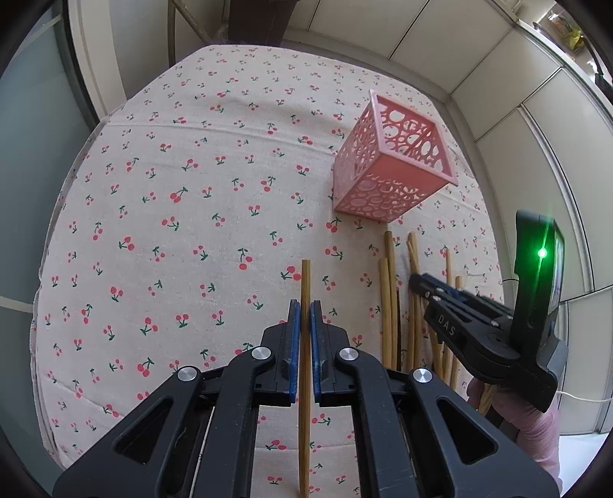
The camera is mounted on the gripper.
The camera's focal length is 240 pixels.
* **measured distance the spot at pixel (220,359) to the pink perforated holder seen at (387,169):** 19 cm
* **foreground pick, the spot at pixel (431,265) vs the pink perforated holder seen at (387,169):** the pink perforated holder seen at (387,169)
* **est. distance the spot at pixel (169,141) to the spot at pixel (458,390):** 44 cm
* **estimated depth of the spot at pixel (220,359):** 16 cm
* **depth order the spot at pixel (418,199) vs the spot at pixel (380,233) - farther:** the spot at pixel (380,233)
* **lens-to-spot at pixel (458,390) distance:** 21 cm
* **sensor-to-spot at pixel (426,364) distance:** 21 cm
